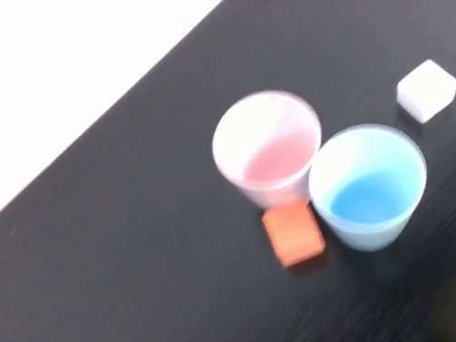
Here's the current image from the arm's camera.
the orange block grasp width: 1.5 inches.
